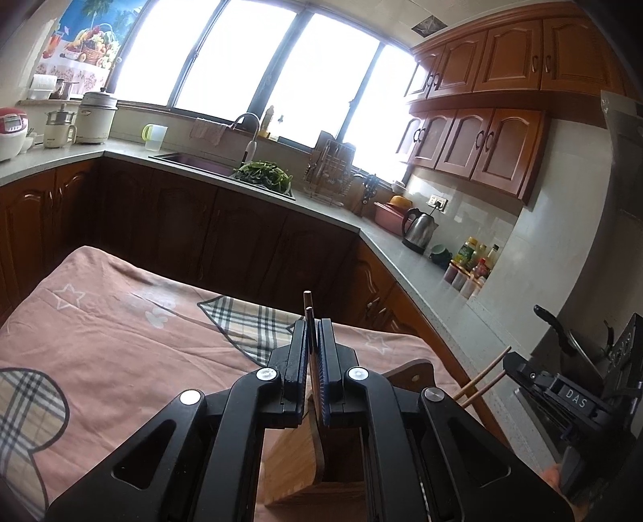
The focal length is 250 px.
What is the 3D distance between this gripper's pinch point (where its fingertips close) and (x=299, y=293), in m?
1.24

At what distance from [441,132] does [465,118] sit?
0.20 metres

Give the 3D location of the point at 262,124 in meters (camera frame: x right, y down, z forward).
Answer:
(-0.306, -0.907, 1.423)

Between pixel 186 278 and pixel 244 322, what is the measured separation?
1010 mm

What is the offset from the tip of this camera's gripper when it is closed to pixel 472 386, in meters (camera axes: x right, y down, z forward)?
(0.154, 0.081, 0.045)

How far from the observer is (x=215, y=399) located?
69mm

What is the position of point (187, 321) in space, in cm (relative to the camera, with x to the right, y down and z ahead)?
(-18.3, 8.8, 33.5)

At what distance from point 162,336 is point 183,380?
0.08m

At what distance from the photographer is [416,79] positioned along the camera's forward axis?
128.4cm

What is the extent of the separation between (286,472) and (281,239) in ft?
3.65

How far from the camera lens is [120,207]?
994mm

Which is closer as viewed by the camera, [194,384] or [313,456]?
[313,456]

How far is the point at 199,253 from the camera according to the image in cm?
118.4

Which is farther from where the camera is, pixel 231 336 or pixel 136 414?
pixel 231 336

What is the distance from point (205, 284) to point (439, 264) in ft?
4.19

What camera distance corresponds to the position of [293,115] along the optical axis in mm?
1588

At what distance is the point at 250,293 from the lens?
133.2 cm

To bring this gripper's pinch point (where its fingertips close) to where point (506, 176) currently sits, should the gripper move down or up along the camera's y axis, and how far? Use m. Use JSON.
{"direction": "up", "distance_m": 0.377}

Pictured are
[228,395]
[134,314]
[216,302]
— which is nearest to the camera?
[228,395]

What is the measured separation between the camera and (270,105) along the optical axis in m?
1.53

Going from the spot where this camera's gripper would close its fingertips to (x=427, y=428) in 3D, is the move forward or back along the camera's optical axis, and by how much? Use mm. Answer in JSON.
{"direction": "back", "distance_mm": 77}

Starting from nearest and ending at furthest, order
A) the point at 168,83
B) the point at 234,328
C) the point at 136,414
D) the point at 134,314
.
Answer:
the point at 136,414 < the point at 134,314 < the point at 234,328 < the point at 168,83

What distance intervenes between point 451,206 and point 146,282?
5.188 ft

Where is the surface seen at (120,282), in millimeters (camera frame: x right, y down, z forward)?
(-316, 32, 328)

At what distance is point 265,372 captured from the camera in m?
0.08

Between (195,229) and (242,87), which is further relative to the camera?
(242,87)

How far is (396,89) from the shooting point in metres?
1.57
